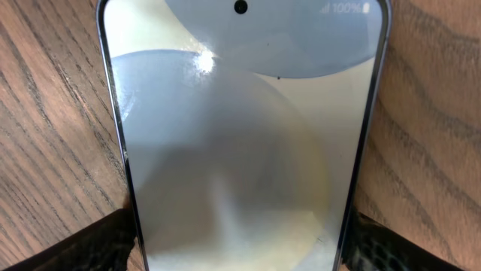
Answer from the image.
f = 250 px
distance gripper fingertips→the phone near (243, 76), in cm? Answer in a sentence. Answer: The phone near (243, 76) is located 5.7 cm from the end effector's fingertips.
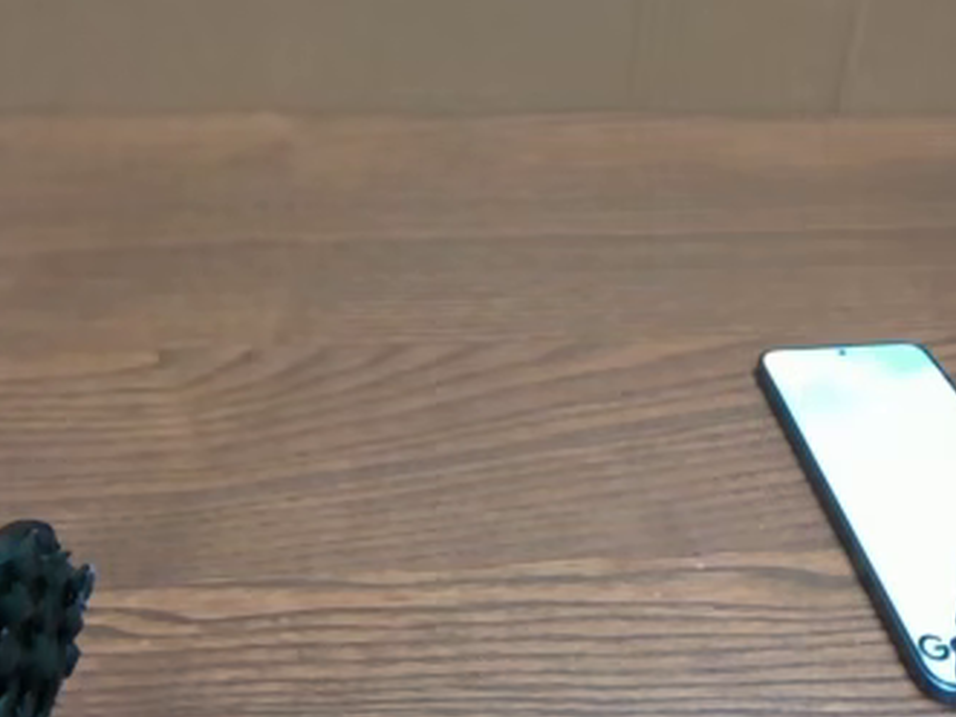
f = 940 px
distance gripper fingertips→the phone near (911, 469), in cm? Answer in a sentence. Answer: The phone near (911, 469) is located 28.4 cm from the end effector's fingertips.
